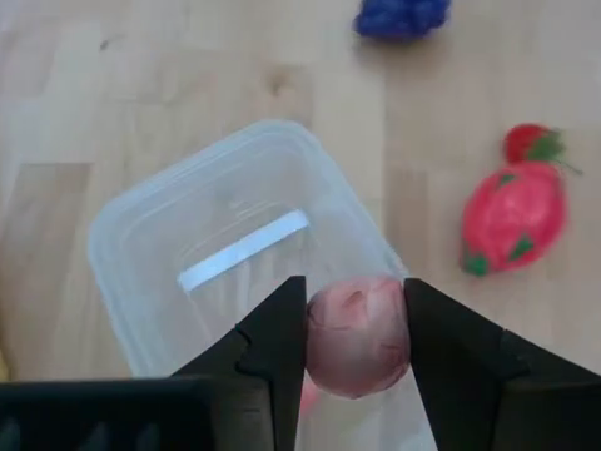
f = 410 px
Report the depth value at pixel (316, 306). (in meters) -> 0.100 m
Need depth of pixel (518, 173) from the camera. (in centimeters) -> 19.5 cm
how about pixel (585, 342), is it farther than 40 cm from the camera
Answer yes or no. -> No
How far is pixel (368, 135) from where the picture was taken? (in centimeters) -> 25.4 cm
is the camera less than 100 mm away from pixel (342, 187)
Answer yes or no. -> No
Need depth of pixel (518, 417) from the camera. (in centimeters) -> 5.3 cm
